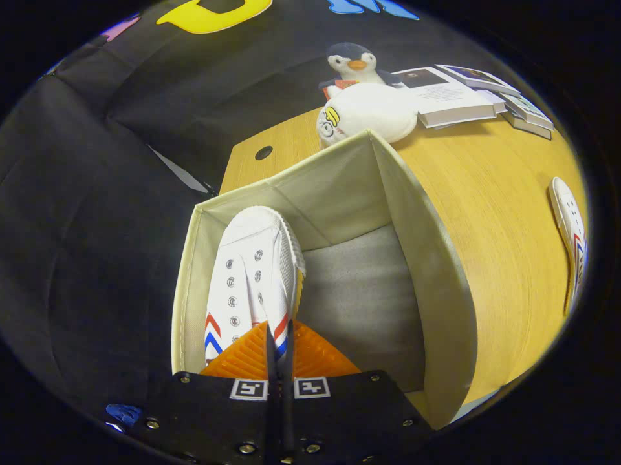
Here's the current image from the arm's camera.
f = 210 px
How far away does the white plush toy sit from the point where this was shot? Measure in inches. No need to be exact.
11
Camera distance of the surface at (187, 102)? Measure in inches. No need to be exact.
20
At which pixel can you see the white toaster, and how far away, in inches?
Can't see any white toaster
